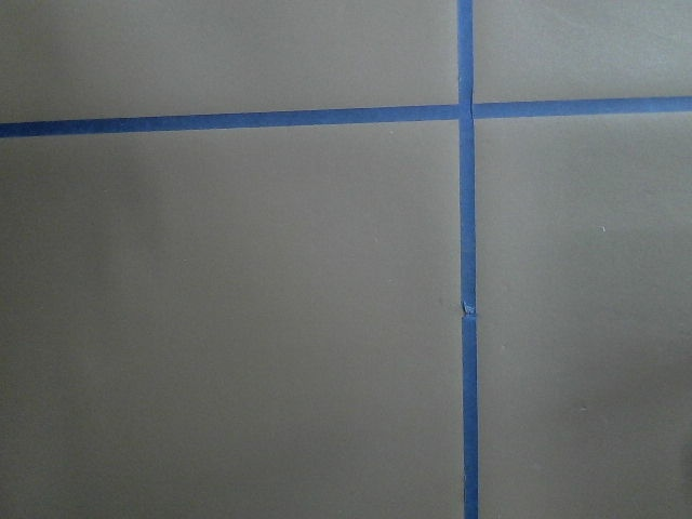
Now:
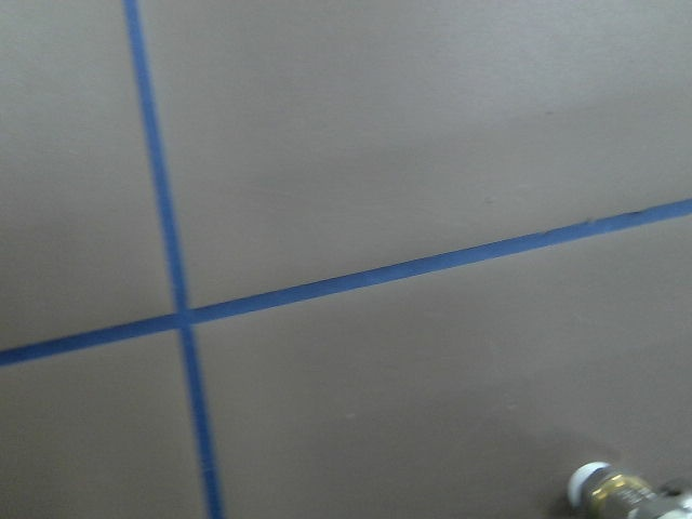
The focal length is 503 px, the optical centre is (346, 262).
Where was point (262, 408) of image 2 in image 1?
[516, 207]
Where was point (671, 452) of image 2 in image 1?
out of view
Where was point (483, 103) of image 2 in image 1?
out of view
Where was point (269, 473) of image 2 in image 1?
[511, 265]
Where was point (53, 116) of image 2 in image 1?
out of view
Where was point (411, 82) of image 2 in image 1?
out of view
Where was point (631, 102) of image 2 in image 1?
out of view
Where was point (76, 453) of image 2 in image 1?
[343, 214]
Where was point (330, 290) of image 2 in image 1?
[603, 109]
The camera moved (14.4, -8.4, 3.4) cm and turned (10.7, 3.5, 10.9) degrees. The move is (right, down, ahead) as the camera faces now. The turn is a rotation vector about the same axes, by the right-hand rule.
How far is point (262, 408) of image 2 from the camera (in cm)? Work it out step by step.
Match in image 1: (516, 207)
Lens distortion: small
Corrected for the turn = (516, 207) rotated by (-10.7, -3.5, -10.9) degrees = (477, 273)
Parallax in x = 477 − 262 = 215 px
Pixels from centre = 477 − 346 = 131 px
Depth = (focal length × move right − pixels from centre × move ahead) / parallax = (503 × 14.4 − 131 × 3.4) / 215 = (7243.2 − 445.4) / 215 = 6797.8 / 215 = 31.6 cm
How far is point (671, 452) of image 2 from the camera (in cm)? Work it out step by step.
Match in image 1: out of view, so can't triangulate
Estimated depth ≈ 31.7 cm
